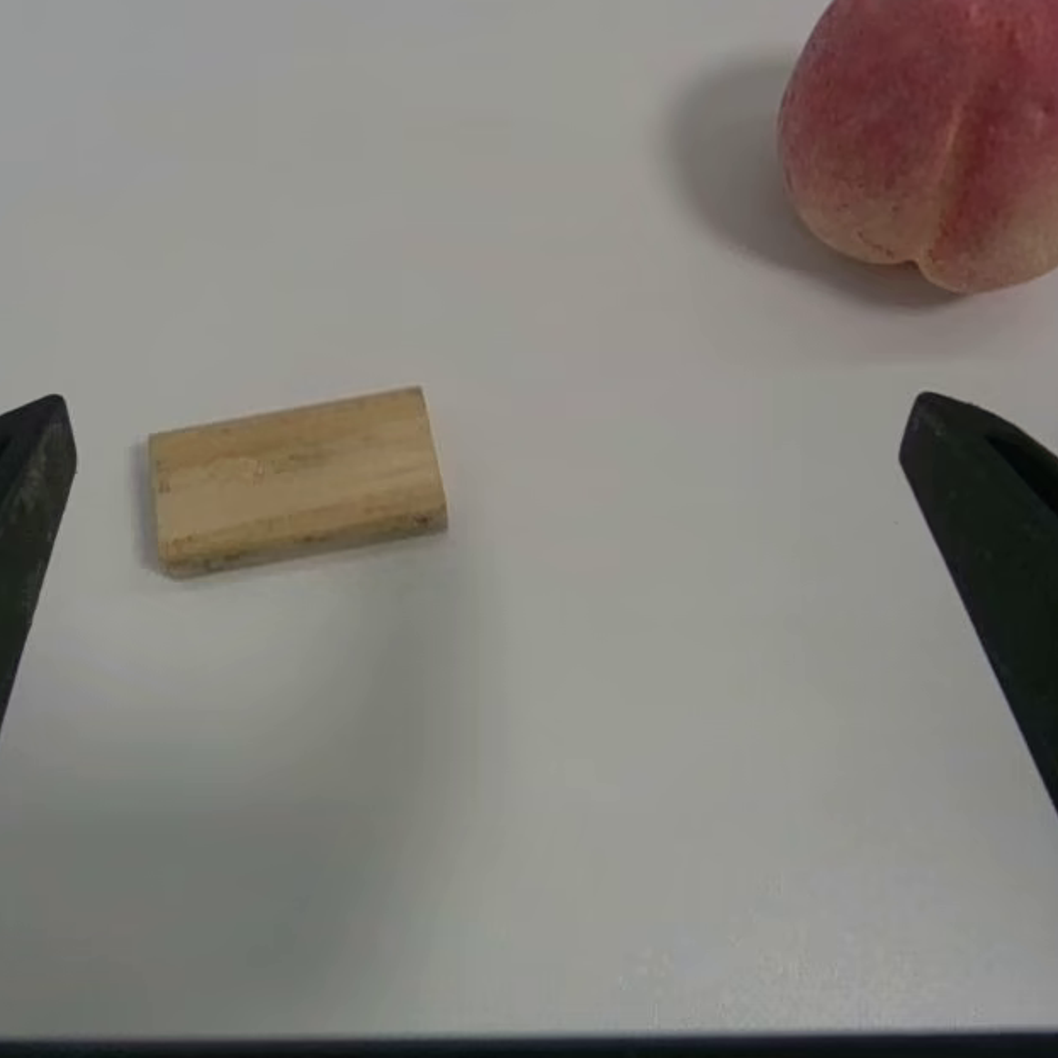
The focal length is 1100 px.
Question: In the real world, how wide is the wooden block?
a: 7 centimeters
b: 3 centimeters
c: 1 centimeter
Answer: b

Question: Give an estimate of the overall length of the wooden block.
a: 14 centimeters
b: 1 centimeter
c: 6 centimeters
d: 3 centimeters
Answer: c

